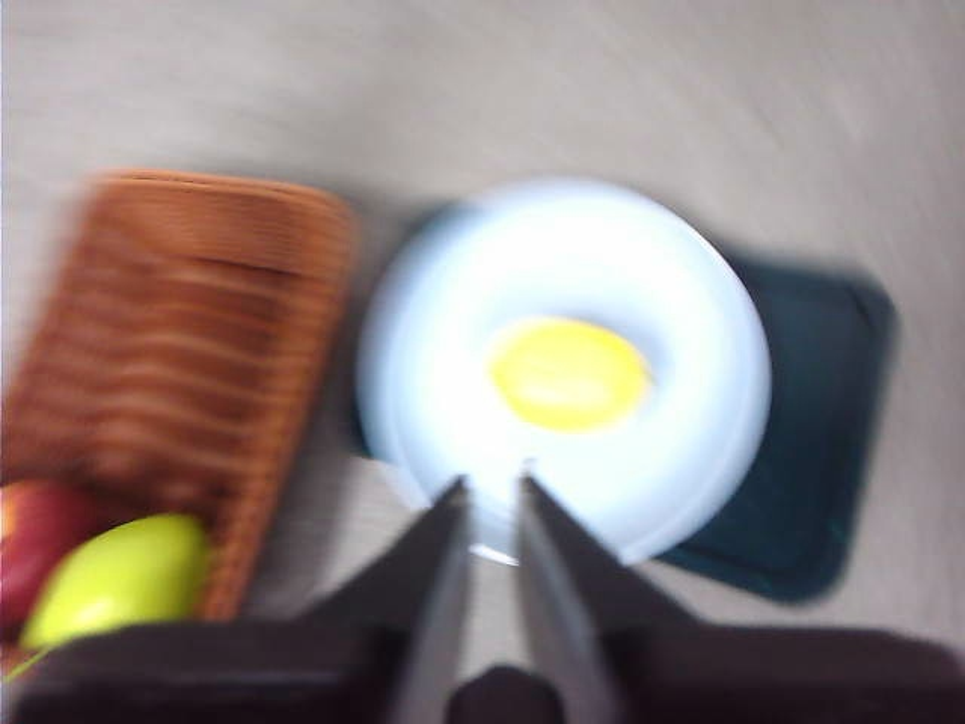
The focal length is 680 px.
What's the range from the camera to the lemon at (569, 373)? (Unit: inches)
12.4 in
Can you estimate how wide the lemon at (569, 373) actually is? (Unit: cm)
5.4 cm
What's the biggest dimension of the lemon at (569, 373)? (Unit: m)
0.076 m
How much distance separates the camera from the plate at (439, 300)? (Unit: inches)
15.1 in
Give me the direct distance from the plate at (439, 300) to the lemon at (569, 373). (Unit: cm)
10.3 cm
